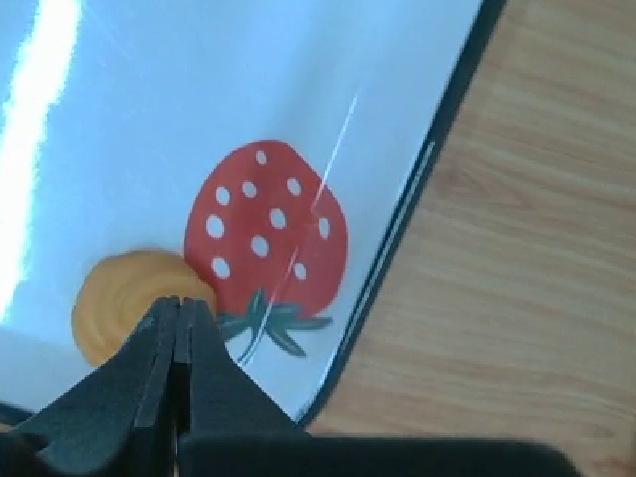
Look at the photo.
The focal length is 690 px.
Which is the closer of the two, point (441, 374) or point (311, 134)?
point (311, 134)
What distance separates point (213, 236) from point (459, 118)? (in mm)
72 millimetres
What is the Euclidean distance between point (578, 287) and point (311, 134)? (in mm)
90 millimetres
